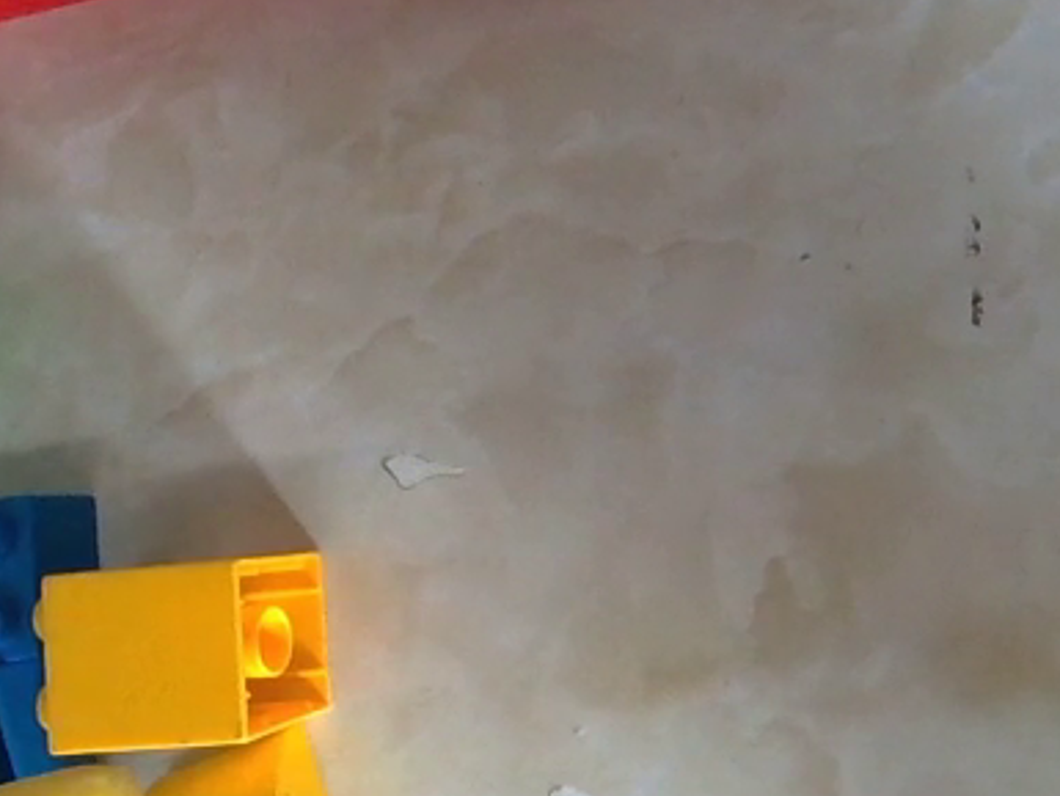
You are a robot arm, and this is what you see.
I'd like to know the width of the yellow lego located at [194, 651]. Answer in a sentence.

To grasp the yellow lego located at [194, 651], the gripper must open about 31mm.

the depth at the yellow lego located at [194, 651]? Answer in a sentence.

The scene depth at the yellow lego located at [194, 651] is 187mm.

